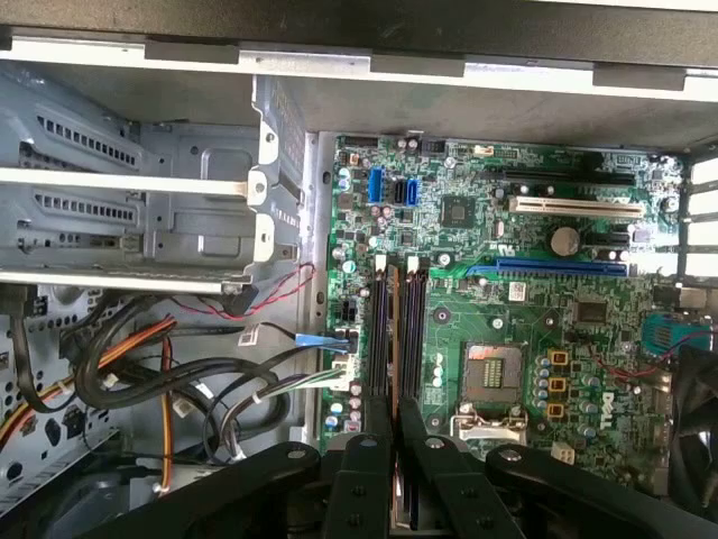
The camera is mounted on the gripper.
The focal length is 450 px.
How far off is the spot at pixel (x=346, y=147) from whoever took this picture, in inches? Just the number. 12
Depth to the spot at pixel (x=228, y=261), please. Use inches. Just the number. 13
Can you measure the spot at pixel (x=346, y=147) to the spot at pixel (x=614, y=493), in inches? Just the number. 10
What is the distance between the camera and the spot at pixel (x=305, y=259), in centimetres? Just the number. 32
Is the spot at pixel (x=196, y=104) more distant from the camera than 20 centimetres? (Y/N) Y.
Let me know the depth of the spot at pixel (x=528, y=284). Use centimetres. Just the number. 31
